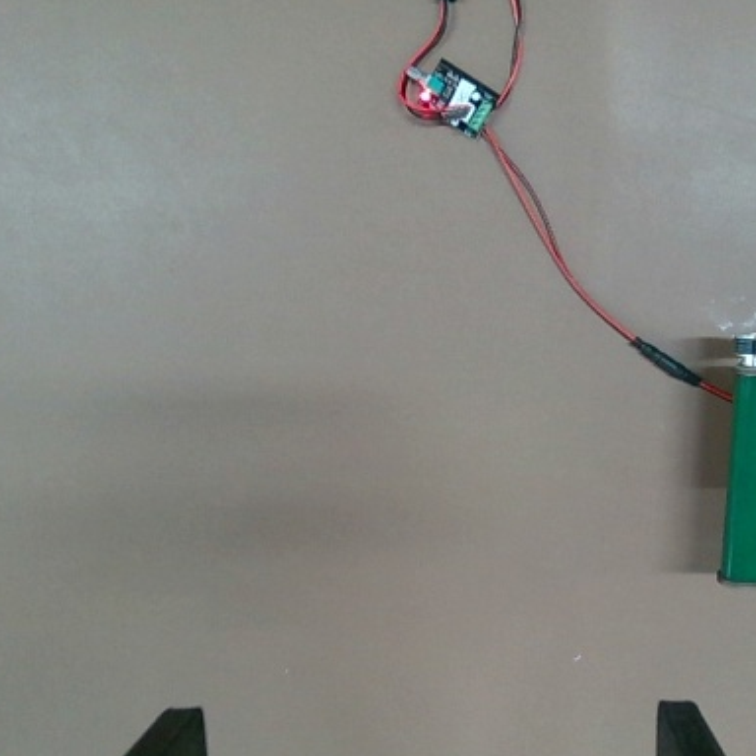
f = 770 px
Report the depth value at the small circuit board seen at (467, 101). The depth is 53.3 centimeters.
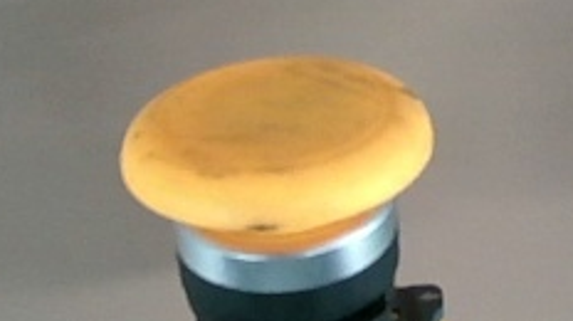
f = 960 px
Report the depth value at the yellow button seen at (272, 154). The depth is 11.5 centimeters.
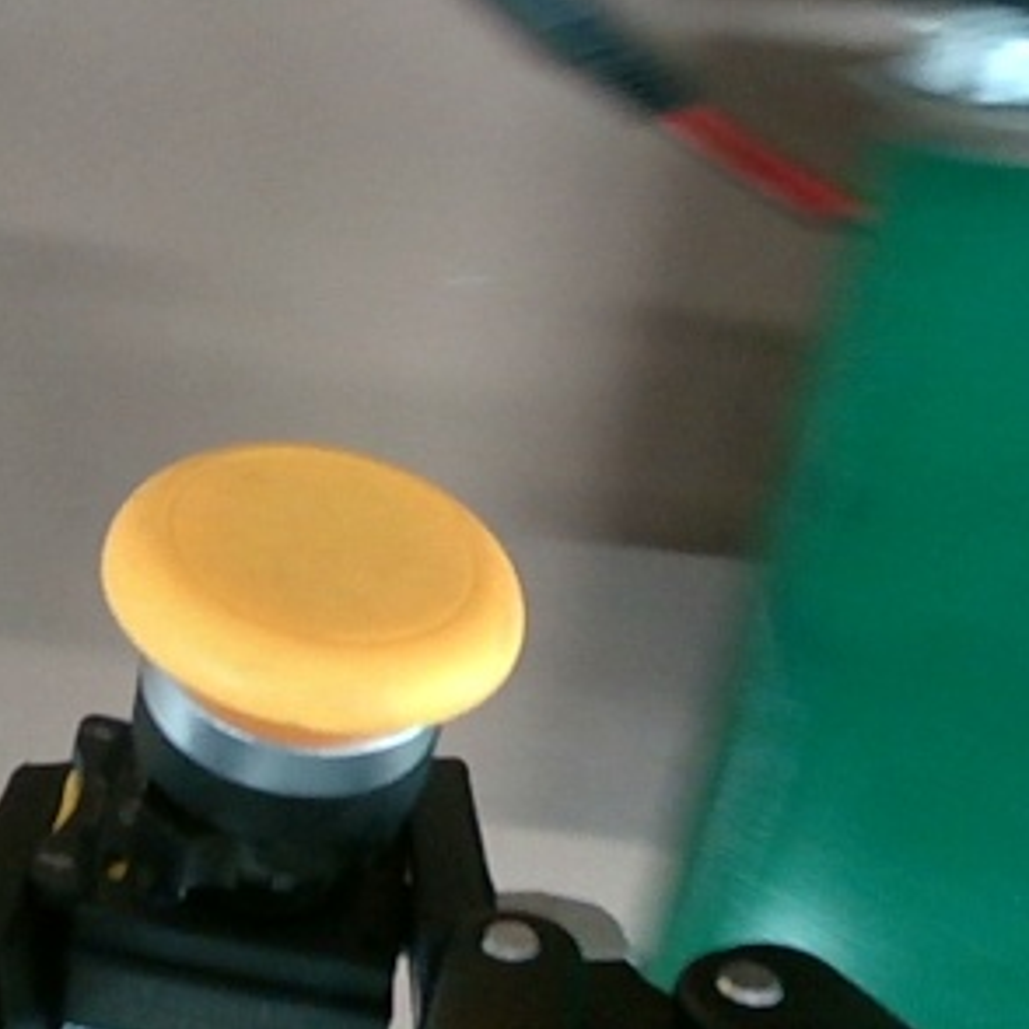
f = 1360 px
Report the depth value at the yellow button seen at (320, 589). The depth is 12.2 centimeters.
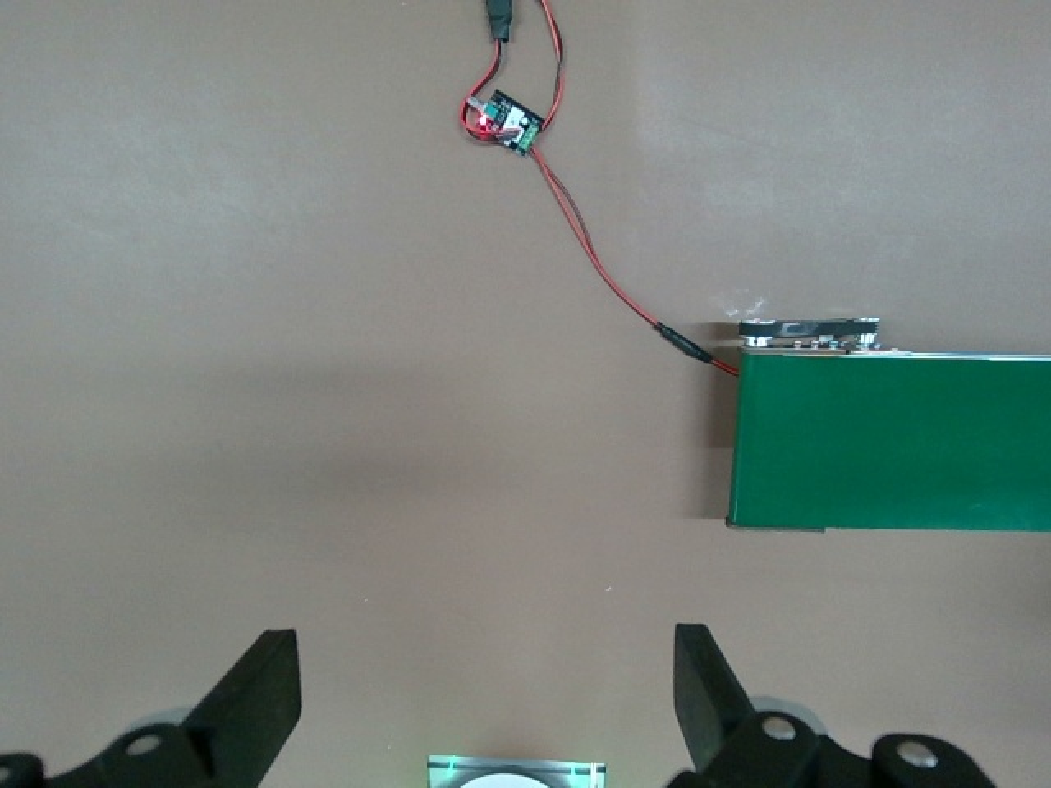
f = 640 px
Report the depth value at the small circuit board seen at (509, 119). The depth is 53.3 centimeters.
